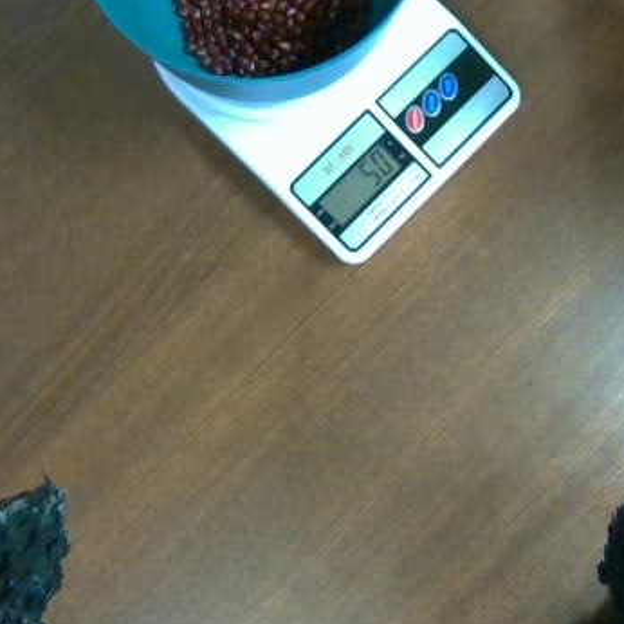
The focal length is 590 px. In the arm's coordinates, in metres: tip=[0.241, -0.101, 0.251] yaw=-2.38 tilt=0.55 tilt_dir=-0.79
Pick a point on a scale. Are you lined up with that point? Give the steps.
Scale: pixel (354, 148)
Spot straight below the gripper: (348, 419)
Offset right in the image ≈ 0.002 m
Offset up in the image ≈ 0.161 m
Image right, in the arm's axes = (cos(yaw), sin(yaw)) = (cos(-2.38), sin(-2.38)) = (-0.724, -0.690)
Image up, in the arm's axes = (-sin(yaw), cos(yaw)) = (0.690, -0.724)
Move = offset right × image right + offset up × image up = 0.002 × (-0.724, -0.690) + 0.161 × (0.690, -0.724) = (0.110, -0.118) m
Target = tip + move = (0.241, -0.101) + (0.110, -0.118) = (0.351, -0.219) m
Length of the move = √(0.110² + (-0.118)²) = 0.161 m
Lined up (within 0.02 m)? 0.161 ≥ 0.02, so no
